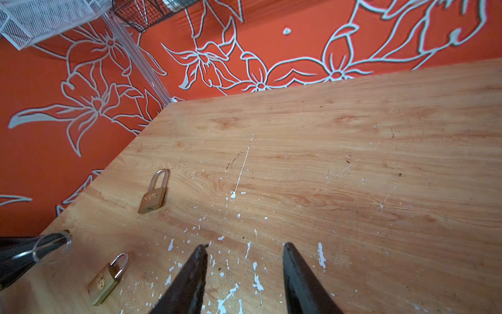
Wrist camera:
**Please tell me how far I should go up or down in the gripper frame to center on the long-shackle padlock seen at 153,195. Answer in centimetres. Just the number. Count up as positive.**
-18.6

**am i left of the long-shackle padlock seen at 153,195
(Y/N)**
N.

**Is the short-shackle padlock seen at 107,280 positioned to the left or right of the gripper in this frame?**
left

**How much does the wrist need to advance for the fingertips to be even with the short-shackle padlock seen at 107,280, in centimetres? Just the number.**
11.9

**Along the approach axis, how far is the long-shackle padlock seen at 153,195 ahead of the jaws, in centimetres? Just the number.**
26.7

